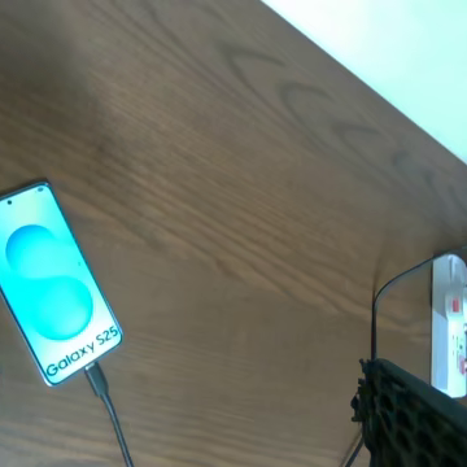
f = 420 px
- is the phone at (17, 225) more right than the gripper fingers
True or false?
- False.
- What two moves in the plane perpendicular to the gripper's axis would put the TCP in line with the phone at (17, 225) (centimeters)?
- 11.9 cm left and 6.2 cm down.
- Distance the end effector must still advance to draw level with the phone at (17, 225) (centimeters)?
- Roughly 21.8 cm.
